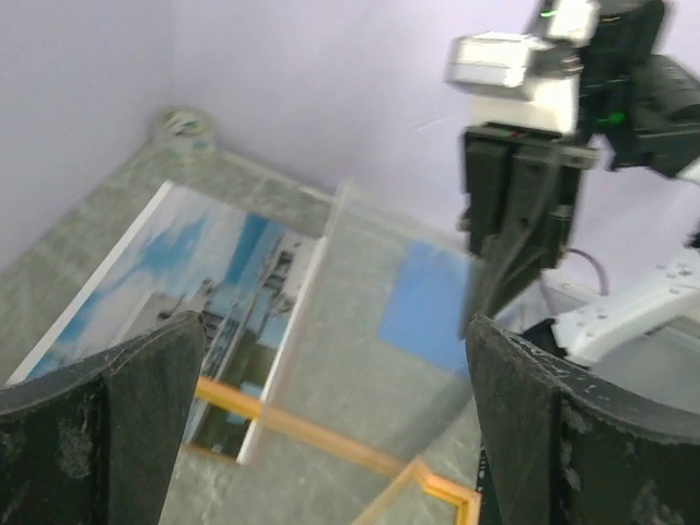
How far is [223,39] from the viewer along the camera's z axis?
79.4cm

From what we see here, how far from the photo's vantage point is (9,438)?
6.5 centimetres

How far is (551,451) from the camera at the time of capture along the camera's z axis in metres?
0.085

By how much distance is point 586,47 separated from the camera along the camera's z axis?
0.930 feet

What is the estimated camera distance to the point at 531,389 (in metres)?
0.094

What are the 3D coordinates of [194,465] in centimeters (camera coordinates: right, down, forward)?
(-18.5, 24.1, 55.6)

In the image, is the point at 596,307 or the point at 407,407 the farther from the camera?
the point at 407,407

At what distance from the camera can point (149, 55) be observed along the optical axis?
0.773 m

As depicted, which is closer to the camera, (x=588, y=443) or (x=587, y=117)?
(x=588, y=443)

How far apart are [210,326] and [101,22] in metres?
0.438

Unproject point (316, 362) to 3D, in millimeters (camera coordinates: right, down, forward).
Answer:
(-48, 145, 683)

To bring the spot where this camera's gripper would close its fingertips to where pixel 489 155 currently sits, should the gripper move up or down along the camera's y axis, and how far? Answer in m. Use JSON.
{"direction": "up", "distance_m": 0.081}

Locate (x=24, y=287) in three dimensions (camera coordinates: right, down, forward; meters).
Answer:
(-0.441, 0.034, 0.636)

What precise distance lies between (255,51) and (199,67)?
0.398ft

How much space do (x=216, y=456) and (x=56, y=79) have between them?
1.685 feet

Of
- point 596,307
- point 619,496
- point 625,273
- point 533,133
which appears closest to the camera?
point 619,496

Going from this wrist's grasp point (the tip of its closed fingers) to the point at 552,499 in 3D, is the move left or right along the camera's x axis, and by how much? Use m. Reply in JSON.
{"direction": "right", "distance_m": 0.042}

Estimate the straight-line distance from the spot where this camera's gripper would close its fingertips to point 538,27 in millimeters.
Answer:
195

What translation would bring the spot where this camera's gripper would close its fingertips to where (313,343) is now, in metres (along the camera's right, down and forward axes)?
(-0.049, 0.103, 0.552)

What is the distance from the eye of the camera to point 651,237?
2.693ft

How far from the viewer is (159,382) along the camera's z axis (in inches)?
4.51

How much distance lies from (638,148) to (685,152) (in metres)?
0.039

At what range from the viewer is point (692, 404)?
2.658 ft

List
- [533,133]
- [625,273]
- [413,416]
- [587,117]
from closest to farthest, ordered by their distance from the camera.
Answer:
[533,133]
[587,117]
[413,416]
[625,273]

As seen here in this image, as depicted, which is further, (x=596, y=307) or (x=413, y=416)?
(x=413, y=416)

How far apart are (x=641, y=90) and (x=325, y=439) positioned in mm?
515

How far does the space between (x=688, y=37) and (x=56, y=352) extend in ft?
2.949
